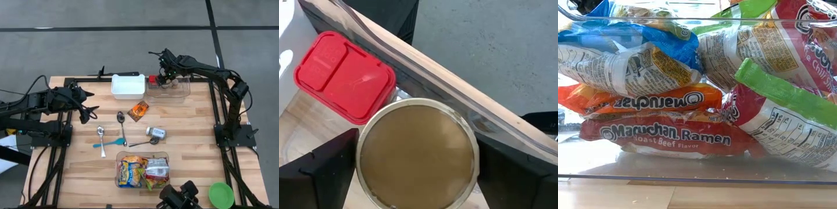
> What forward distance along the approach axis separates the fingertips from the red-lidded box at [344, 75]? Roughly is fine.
4 centimeters from the fingertips.
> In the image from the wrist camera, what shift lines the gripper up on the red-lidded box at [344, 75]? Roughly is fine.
Move the gripper 5 centimeters left and 3 centimeters up.
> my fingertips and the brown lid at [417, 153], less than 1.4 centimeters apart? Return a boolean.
False
